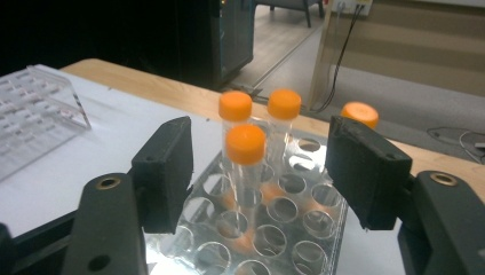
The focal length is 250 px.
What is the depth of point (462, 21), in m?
1.004
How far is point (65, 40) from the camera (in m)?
1.115
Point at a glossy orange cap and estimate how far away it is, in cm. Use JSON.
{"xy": [235, 100], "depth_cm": 15.6}
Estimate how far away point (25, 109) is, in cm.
26.4
